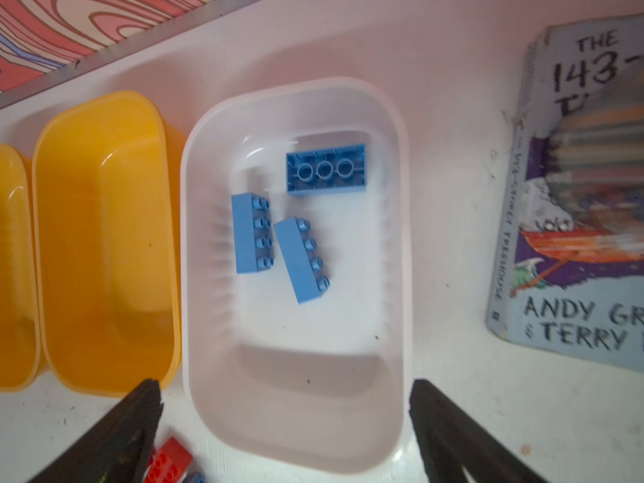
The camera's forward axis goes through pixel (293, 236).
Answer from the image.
Operator: Could you estimate how far the book is from the gripper's fingertips in each direction? Please give signed x, y, z in m, where the axes are x right, y down, z forward.
Robot: [0.191, -0.024, 0.074]
